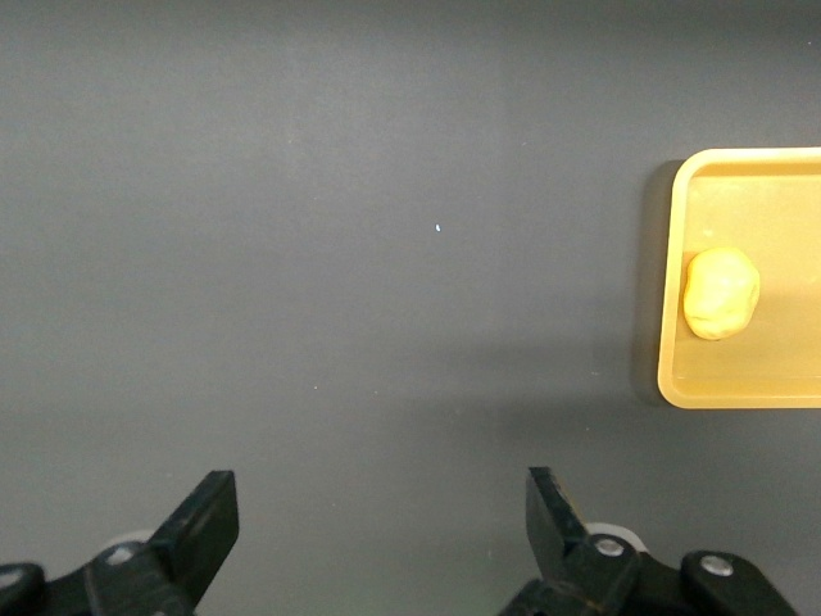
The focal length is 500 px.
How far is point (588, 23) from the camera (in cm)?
48.2
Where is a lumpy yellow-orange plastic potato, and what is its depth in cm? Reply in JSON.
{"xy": [722, 289], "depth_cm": 47.3}
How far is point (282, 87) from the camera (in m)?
0.499
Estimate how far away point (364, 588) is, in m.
0.603
